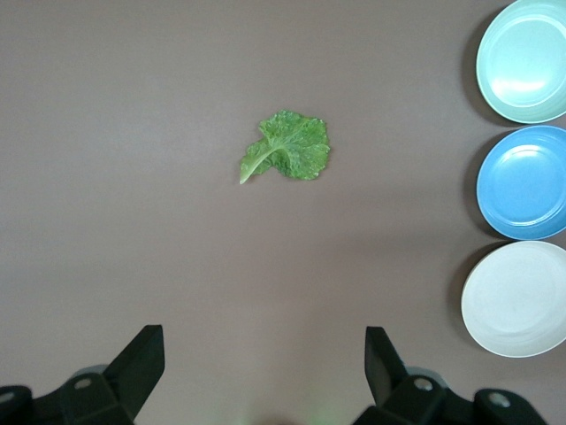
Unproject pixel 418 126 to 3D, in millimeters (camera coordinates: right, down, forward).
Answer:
(230, -156, 592)

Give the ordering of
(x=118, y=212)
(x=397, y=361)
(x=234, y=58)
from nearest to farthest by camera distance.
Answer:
(x=397, y=361), (x=234, y=58), (x=118, y=212)

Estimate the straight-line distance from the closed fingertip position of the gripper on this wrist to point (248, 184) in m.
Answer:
0.466

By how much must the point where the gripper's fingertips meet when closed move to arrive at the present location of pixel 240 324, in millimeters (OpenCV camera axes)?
(-77, 145, 493)

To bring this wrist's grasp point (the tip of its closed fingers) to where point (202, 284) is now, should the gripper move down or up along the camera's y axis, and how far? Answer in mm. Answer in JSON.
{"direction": "down", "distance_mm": 66}

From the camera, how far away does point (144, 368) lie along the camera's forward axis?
0.133 metres

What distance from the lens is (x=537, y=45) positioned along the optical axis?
0.556 m

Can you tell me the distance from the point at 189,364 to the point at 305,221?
364mm

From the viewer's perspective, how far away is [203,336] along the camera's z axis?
0.662 m

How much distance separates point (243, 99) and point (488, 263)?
52.6 centimetres

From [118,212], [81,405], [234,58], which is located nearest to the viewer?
[81,405]

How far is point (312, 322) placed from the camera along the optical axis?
656 mm

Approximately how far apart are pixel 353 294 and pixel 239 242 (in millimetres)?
235

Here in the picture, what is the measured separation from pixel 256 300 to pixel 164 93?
1.329 feet

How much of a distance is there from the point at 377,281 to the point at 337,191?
185 millimetres

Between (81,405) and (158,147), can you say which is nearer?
(81,405)

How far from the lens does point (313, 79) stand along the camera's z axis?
580 millimetres

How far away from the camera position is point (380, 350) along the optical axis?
12.9 centimetres

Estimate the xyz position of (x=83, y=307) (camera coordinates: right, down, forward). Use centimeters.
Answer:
(-38.9, 17.6, 65.4)

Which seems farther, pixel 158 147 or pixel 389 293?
pixel 389 293

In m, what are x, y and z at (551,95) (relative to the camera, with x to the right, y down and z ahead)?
(0.443, -0.202, 0.566)

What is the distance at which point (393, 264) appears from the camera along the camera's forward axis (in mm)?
634

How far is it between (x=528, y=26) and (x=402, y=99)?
0.223m

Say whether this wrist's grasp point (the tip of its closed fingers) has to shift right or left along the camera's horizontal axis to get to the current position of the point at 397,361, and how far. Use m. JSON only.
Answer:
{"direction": "right", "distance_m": 0.050}

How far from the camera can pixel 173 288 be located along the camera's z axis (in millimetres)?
646

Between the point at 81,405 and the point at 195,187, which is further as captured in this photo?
the point at 195,187

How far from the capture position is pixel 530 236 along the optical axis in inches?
23.89
